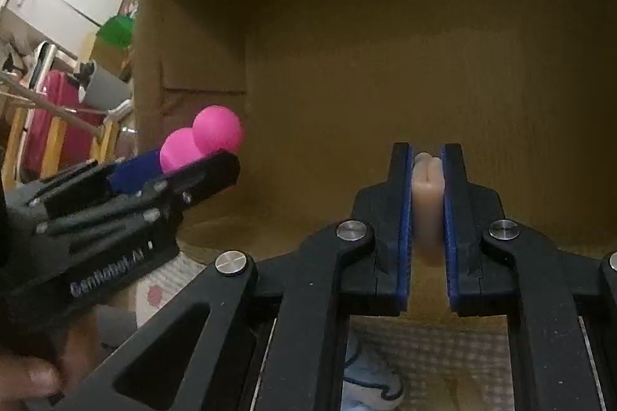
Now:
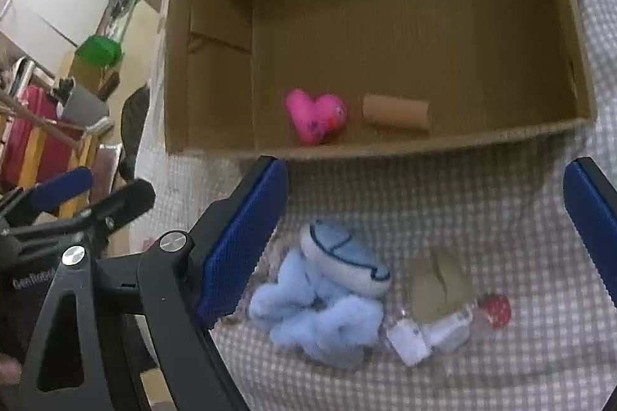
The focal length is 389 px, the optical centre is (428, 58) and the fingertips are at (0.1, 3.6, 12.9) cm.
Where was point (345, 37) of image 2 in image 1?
[354, 93]
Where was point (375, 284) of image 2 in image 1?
[385, 402]
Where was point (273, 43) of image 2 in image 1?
[271, 87]
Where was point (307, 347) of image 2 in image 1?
out of view
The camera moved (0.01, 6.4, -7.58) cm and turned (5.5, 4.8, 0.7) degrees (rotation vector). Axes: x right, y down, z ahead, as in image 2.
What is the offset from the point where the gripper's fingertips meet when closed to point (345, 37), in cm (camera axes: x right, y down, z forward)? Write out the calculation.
Match in image 1: (354, 93)
Lens distortion: small
Corrected for the turn = (354, 93) rotated by (-5.5, -4.8, -0.7) degrees = (319, 133)
Disparity in y = 133 - 37 = 96 px
Pixels from centre = 133 - 58 = 75 px
Depth = (focal length · move down - pixels from centre · move ahead) / disparity = (389 · 6.4 - 75 · (-7.58)) / 96 = (2489.6 - (-568.5)) / 96 = 3058.1 / 96 = 31.9 cm
Right of the camera ≈ -7.0 cm
Down from the camera ≈ -1.7 cm
Offset = (right, down, depth) - fingertips = (-7.0, -1.7, 31.9) - (0.1, 3.6, 12.9) = (-7.1, -5.3, 19.0) cm
If I closed now, would that point be between the fingertips? no
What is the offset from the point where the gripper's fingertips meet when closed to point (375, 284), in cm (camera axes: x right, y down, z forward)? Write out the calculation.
Match in image 1: (385, 402)
Lens distortion: too large to triangulate
Depth by eye ≈ 20.0 cm
Right of the camera ≈ -3.1 cm
Down from the camera ≈ 13.4 cm
Offset = (right, down, depth) - fingertips = (-3.1, 13.4, 20.0) - (0.1, 3.6, 12.9) = (-3.2, 9.8, 7.1) cm
If I closed now, would that point be between the fingertips? no
